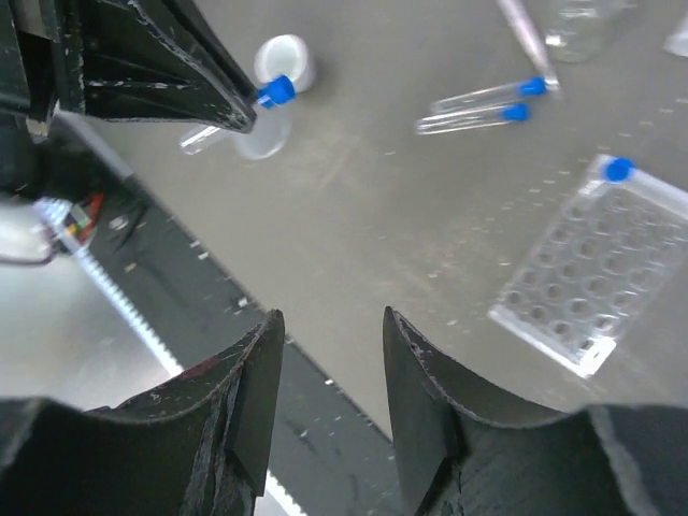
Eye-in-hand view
The camera is separated from the thin rod located at column 526, row 38 by 32.1 cm.
Along the camera's viewing axis, the spot at pixel column 285, row 85 is 21.2 cm out.
The estimated depth of the spot at pixel column 660, row 31 from the camera is 29.0 cm.
Depth-wise, of the spot at pixel column 191, row 101 and the spot at pixel column 419, row 360, the nearer is the spot at pixel column 419, row 360.
Along the camera's viewing axis, the spot at pixel column 114, row 385 is 49.3 cm out.
